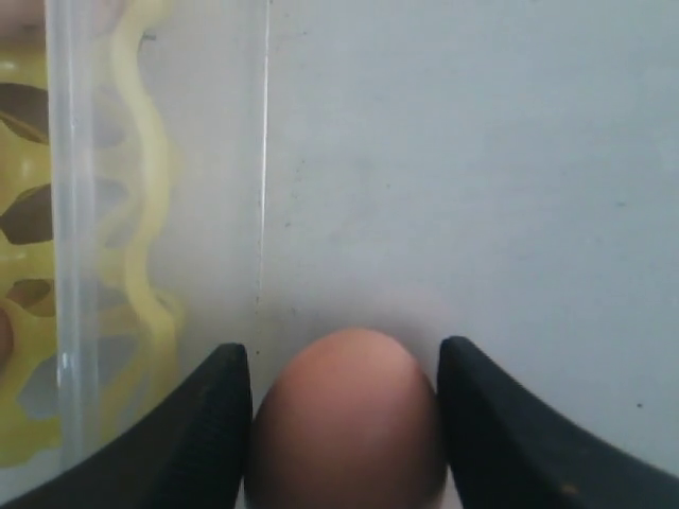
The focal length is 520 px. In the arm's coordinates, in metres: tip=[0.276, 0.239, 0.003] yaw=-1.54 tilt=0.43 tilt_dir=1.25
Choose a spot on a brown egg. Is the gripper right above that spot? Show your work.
Brown egg: at (347, 426)
Spot straight below the gripper: (345, 379)
Offset right in the picture: about 0.009 m
Offset up in the picture: about 0.003 m
Picture right, in the arm's axes = (cos(yaw), sin(yaw)) = (cos(-1.54), sin(-1.54)) = (0.031, -1.000)
Picture up, in the arm's axes = (-sin(yaw), cos(yaw)) = (1.000, 0.031)
Move = offset right * picture right + offset up * picture up = 0.009 * (0.031, -1.000) + 0.003 * (1.000, 0.031) = (0.003, -0.009) m
New position = tip + move = (0.276, 0.239) + (0.003, -0.009) = (0.279, 0.230) m
Distance to move = sqrt(0.003^2 + (-0.009)^2) = 0.009 m
Lined up (within 0.02 m)? 0.009 < 0.02, so yes
